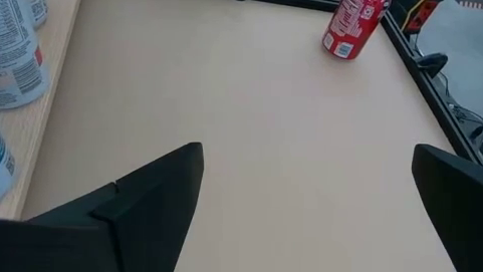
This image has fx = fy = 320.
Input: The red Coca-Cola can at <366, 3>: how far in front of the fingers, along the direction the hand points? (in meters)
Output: 0.369 m from the fingertips.
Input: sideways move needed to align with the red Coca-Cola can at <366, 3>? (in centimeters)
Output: 11.0 cm right, more or less.
